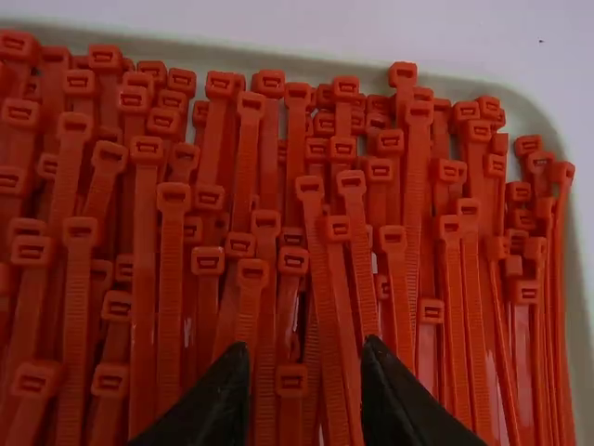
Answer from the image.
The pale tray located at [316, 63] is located 3.9 in from the end effector's fingertips.
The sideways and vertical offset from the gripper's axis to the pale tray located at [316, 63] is 0.1 in to the right and 2.7 in up.
